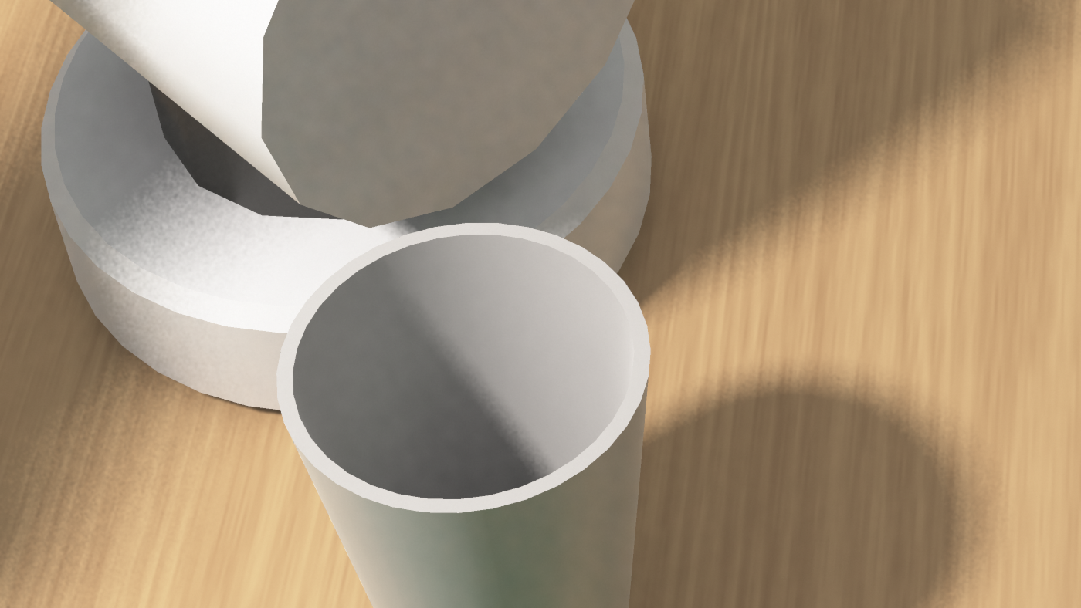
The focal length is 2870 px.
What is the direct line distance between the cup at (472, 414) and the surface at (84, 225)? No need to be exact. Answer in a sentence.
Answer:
The direct distance between the cup at (472, 414) and the surface at (84, 225) works out to 11 cm.
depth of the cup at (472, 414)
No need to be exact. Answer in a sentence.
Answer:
The distance from the camera to the cup at (472, 414) is 58 cm.
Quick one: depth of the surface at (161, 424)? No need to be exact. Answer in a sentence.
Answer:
Measured from the camera, the surface at (161, 424) is 63 cm away.
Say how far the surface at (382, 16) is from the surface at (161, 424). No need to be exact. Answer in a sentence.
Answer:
The surface at (382, 16) and the surface at (161, 424) sit about 13 cm from each other.
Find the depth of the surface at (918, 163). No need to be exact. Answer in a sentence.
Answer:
The z-distance from the camera to the surface at (918, 163) is 66 cm.
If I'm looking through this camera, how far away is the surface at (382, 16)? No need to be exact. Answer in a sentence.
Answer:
The estimated depth of the surface at (382, 16) from the camera is 55 cm.
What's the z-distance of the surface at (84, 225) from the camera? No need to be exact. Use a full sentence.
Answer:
The distance between the camera and the surface at (84, 225) comes out to 63 cm.
